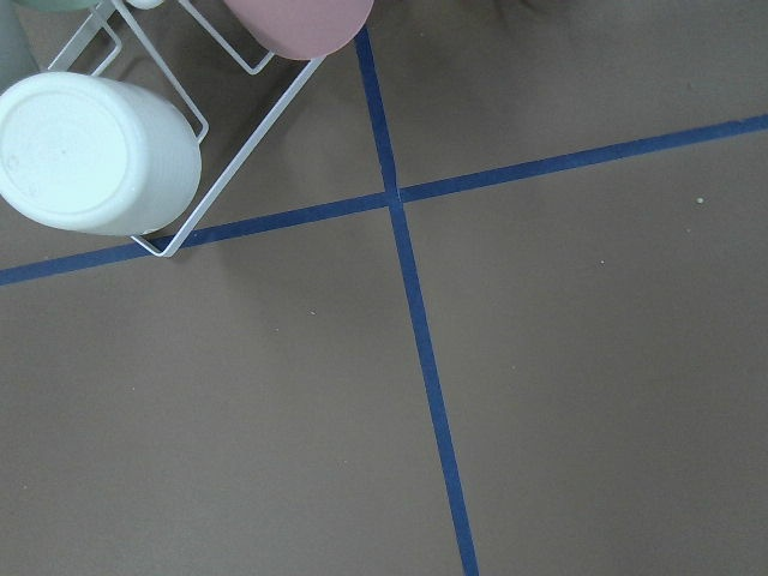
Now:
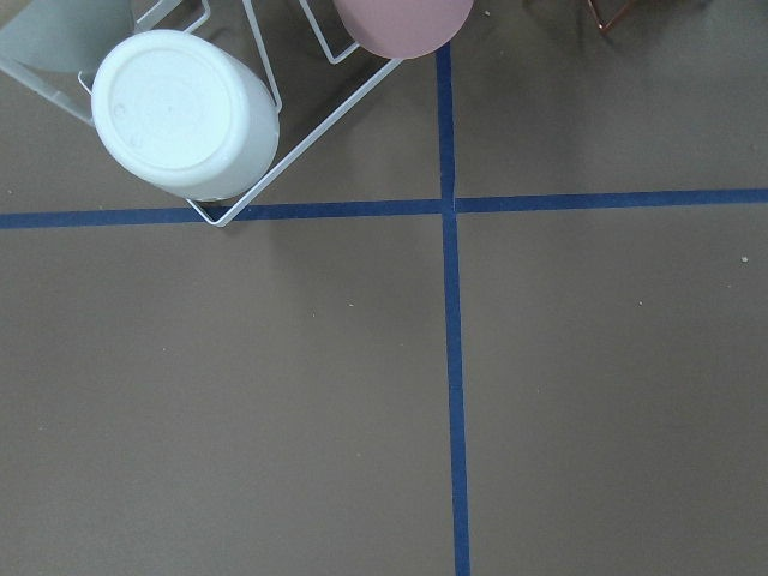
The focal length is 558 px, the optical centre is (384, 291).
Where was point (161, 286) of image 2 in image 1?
[120, 326]
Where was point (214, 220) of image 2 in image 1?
[160, 251]
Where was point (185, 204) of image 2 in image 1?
[128, 240]
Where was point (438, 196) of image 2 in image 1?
[382, 189]
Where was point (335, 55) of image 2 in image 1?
[253, 66]
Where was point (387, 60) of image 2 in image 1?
[306, 62]
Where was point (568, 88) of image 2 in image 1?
[494, 58]
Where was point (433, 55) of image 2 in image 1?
[353, 48]
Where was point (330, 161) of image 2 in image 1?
[267, 172]
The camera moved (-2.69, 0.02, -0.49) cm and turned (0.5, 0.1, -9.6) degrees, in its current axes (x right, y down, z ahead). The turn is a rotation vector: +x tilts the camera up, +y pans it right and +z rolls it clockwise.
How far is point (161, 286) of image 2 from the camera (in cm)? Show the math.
Same point in image 1: (120, 326)
Lens distortion: small
Without the rotation = (120, 326) rotated by (-0.5, -0.1, 9.6) degrees = (116, 286)
Shift in x = 116 − 161 = -45 px
Pixels from centre = 116 − 384 = -268 px
Depth = (focal length × move right − pixels from centre × move ahead) / shift = (558 × (-2.69) − (-268) × (-0.49)) / (-45) = (-1501.02 − 131.32) / (-45) = -1632.34 / (-45) = 36.3 cm
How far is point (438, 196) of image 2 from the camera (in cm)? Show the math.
Same point in image 1: (382, 189)
Lens distortion: small
Without the rotation = (382, 189) rotated by (-0.5, -0.1, 9.6) degrees = (398, 195)
Shift in x = 398 − 438 = -40 px
Pixels from centre = 398 − 384 = 14 px
Depth = (focal length × move right − pixels from centre × move ahead) / shift = (558 × (-2.69) − 14 × (-0.49)) / (-40) = (-1501.02 − (-6.86)) / (-40) = -1494.16 / (-40) = 37.4 cm
